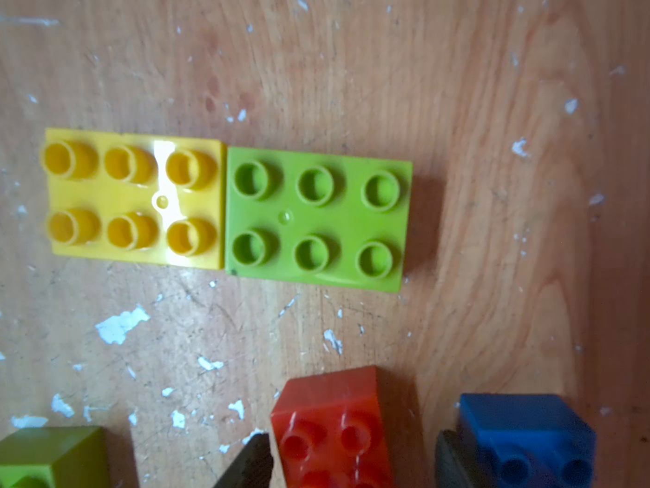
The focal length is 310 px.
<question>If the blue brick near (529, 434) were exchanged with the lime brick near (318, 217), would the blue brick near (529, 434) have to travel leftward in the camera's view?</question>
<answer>Yes</answer>
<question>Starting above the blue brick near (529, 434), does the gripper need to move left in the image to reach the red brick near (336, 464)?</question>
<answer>Yes</answer>
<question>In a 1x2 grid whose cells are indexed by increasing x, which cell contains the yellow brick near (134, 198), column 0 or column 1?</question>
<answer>Column 0</answer>
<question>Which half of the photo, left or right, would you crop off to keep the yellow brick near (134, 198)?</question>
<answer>Right</answer>
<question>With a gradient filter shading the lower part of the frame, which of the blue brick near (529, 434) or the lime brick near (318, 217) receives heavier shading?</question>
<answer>The blue brick</answer>
